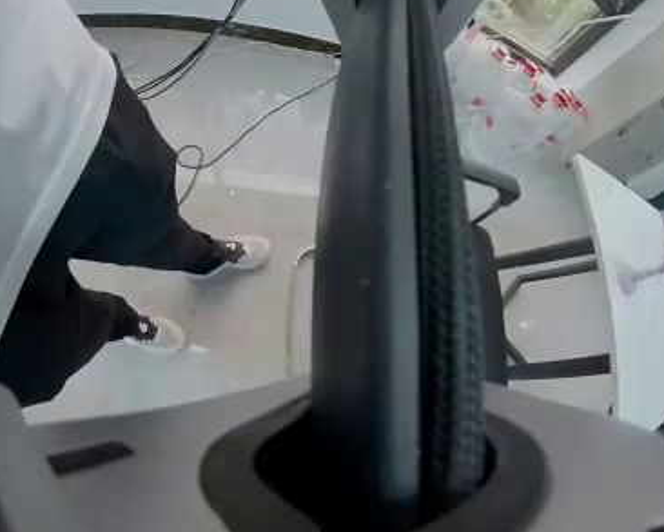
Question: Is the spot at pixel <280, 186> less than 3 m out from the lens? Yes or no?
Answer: Yes.

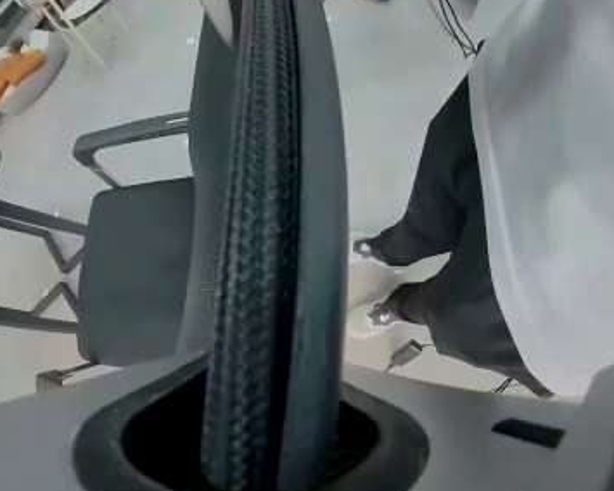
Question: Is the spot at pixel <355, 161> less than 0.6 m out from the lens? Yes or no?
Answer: No.

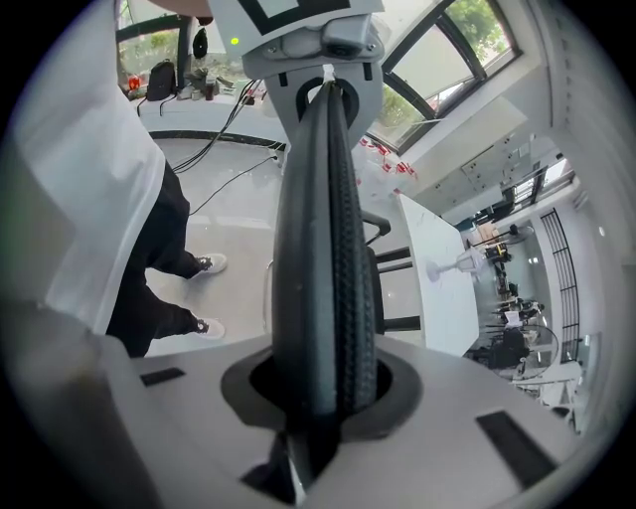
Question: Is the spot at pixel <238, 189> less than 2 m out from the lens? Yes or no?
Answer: Yes.

